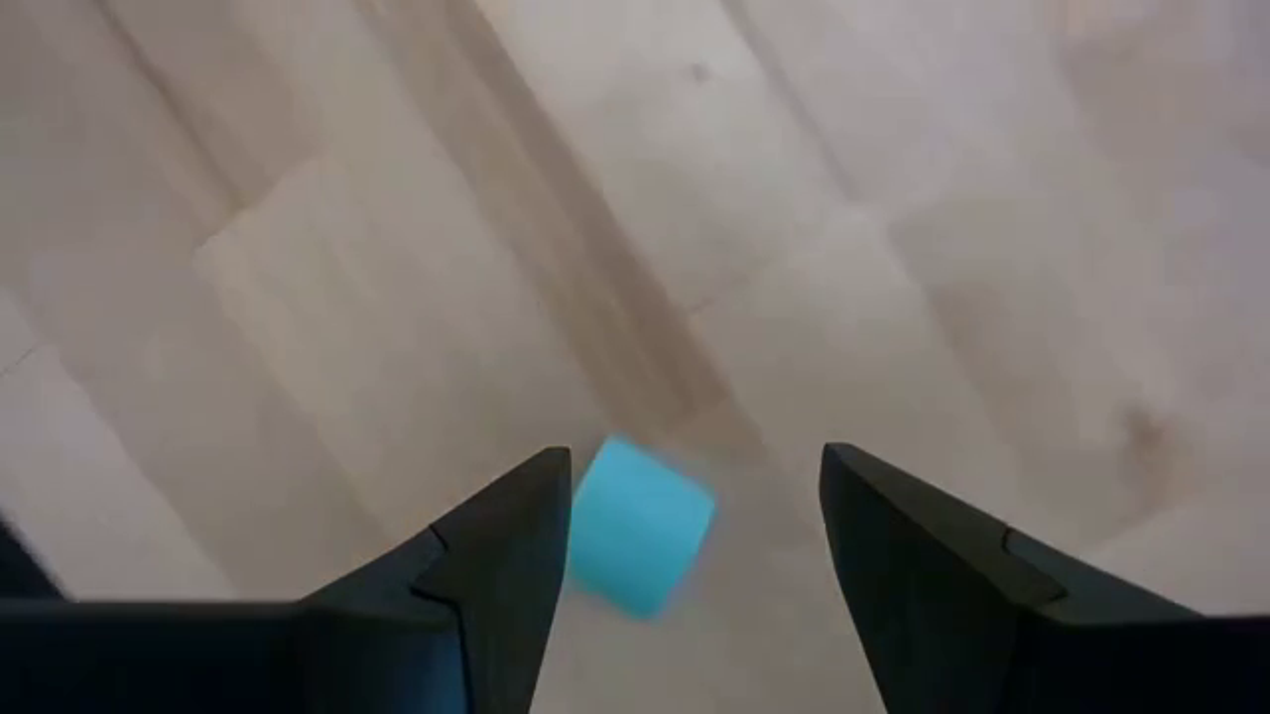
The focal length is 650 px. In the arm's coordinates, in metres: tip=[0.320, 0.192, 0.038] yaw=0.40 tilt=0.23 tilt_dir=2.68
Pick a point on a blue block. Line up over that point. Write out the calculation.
Blue block: at (641, 508)
Spot straight below the gripper: (709, 406)
Error right in the image ≈ -0.014 m
Error up in the image ≈ -0.020 m
Image right, in the arm's axes = (cos(yaw), sin(yaw)) = (cos(0.40), sin(0.40)) = (0.921, 0.389)
Image up, in the arm's axes = (-sin(yaw), cos(yaw)) = (-0.389, 0.921)
Move = error right × image right + error up × image up = -0.014 × (0.921, 0.389) + (-0.020) × (-0.389, 0.921) = (-0.005, -0.024) m
Target = tip + move = (0.320, 0.192) + (-0.005, -0.024) = (0.315, 0.168) m
Distance to move = √((-0.005)² + (-0.024)²) = 0.025 m
Lined up before the move (within 0.02 m)? 0.025 ≥ 0.02, so no
